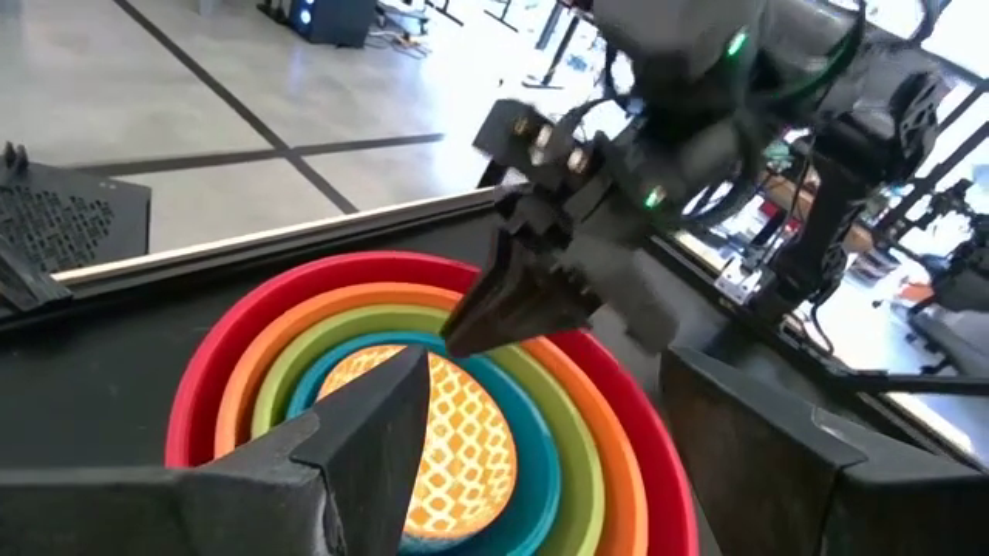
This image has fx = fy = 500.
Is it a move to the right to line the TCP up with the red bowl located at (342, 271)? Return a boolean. False
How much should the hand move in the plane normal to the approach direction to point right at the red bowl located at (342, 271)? Left: 4.1 inches, then down: 1.6 inches
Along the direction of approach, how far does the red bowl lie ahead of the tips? 7.3 inches
